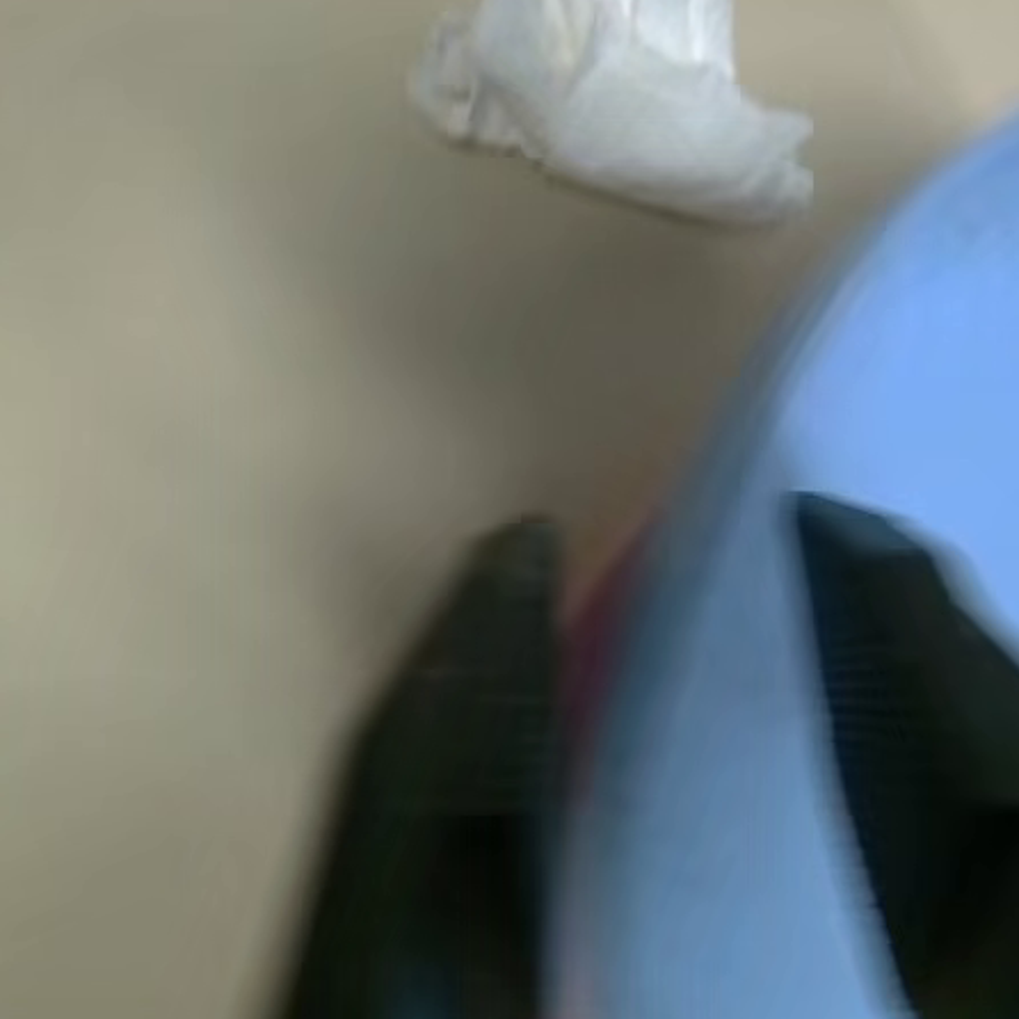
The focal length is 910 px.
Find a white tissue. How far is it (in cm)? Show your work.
Pixel: (590, 65)
Edge pixels: (412, 81), (734, 81)
Apparent size = 734 - 412 = 322 px
Real size: about 5.7 cm
Distance from the camera = focal length * real size / apparent size = 910 * 5.7 / 322 = 16.1 cm
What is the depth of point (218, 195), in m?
0.137
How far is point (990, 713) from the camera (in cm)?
6.6
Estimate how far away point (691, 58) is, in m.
0.158
